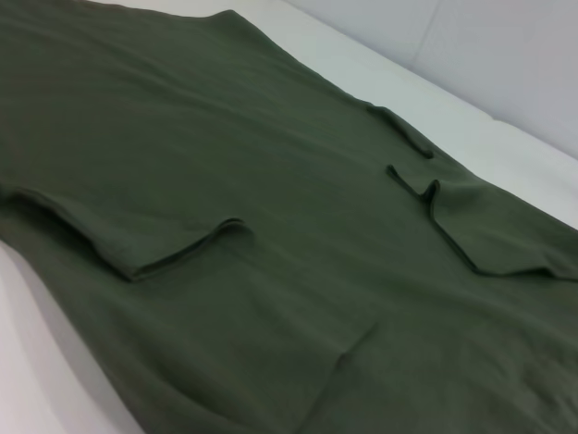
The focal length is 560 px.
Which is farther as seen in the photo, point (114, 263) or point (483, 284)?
point (483, 284)

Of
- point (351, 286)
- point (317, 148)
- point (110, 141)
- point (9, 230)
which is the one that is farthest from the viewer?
point (317, 148)

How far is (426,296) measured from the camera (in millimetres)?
357

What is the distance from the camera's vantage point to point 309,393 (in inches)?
9.78

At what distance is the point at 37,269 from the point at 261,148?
249mm

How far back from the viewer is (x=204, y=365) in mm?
239

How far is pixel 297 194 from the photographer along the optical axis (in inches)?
16.54

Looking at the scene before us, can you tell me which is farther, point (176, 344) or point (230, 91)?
point (230, 91)

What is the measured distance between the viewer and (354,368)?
10.81 inches

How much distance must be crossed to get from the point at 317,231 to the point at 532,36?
2.275ft

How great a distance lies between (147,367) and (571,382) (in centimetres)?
24.4

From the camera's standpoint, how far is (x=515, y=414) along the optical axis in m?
0.288

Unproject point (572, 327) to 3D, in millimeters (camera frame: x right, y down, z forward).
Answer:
(193, 75, 389)

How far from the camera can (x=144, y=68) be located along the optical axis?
0.553 meters

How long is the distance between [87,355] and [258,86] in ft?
1.476

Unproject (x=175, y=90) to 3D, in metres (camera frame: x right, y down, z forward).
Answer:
(-0.106, -0.118, 0.524)

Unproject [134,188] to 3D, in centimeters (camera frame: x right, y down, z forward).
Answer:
(-9.5, -1.8, 34.8)

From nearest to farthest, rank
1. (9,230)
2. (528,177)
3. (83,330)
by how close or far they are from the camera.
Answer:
(83,330) < (9,230) < (528,177)

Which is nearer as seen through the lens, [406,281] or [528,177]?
[406,281]

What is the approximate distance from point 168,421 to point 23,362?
0.197 feet

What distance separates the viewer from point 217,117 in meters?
0.502

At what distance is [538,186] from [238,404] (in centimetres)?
54.8

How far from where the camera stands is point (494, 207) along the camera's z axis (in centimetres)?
52.7
